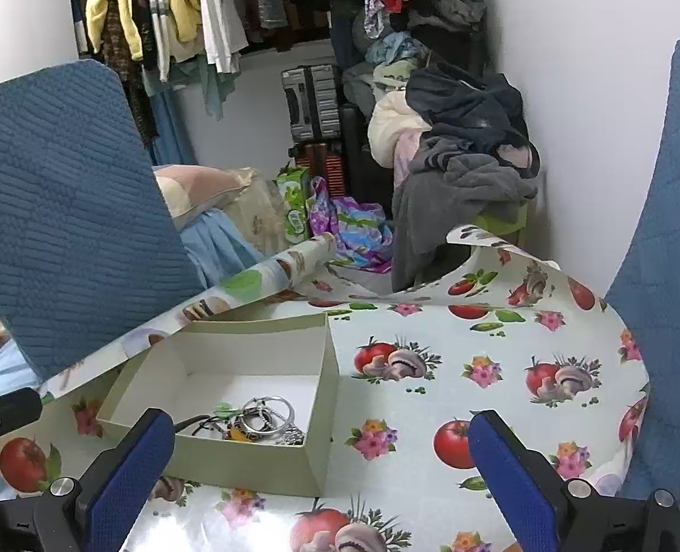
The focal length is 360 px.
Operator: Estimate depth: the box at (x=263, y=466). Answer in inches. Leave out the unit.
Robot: 11.1
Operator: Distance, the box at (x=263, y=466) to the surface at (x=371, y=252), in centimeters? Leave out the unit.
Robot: 118.9
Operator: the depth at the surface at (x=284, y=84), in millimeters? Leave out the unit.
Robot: 1534
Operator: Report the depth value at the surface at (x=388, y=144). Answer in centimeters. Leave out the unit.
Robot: 127.9
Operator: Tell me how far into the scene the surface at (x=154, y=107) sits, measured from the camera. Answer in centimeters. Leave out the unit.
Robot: 203.9
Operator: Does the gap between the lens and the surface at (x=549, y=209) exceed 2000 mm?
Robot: no
